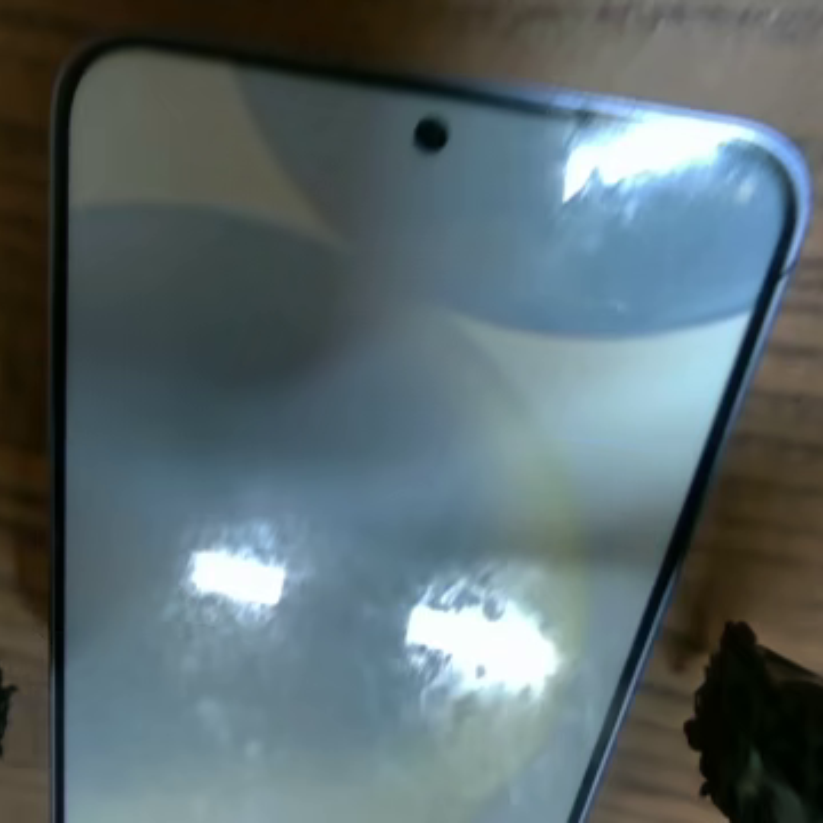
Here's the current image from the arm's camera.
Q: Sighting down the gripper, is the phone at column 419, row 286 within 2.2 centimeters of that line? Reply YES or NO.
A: NO
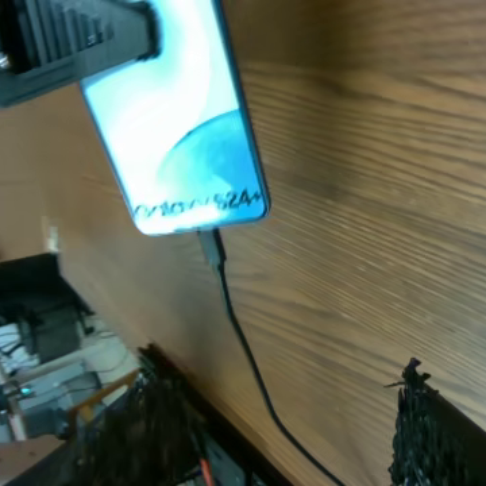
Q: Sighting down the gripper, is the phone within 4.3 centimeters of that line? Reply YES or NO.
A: NO
